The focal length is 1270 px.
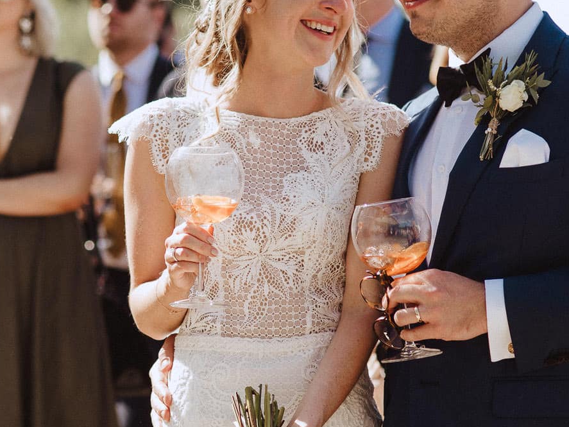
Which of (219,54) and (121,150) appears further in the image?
(121,150)

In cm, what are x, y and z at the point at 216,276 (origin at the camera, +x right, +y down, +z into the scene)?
(-17, 16, 322)

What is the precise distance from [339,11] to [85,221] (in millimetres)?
2431

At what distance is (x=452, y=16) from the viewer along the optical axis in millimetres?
3015

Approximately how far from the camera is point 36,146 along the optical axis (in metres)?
4.68

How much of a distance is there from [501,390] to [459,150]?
1.88ft

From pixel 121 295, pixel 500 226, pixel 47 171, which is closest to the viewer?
pixel 500 226

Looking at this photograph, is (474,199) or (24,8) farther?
(24,8)

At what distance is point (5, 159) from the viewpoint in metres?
4.67

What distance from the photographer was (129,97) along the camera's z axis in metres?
5.95

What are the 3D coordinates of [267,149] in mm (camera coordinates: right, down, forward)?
(-45, -163, 3290)

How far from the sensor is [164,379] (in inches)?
130

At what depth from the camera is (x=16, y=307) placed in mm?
4580

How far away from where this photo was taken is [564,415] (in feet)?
9.13

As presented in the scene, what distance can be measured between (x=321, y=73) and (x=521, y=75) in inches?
72.8

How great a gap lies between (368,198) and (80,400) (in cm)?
181

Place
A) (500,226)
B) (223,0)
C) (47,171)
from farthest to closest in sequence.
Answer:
(47,171) → (223,0) → (500,226)

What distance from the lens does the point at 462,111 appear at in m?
3.06

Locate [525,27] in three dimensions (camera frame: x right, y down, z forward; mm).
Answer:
(560, -430, 3007)

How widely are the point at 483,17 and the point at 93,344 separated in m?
2.22

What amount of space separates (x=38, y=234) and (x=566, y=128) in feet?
7.95

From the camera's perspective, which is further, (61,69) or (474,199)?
(61,69)

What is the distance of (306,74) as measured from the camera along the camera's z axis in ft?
11.2
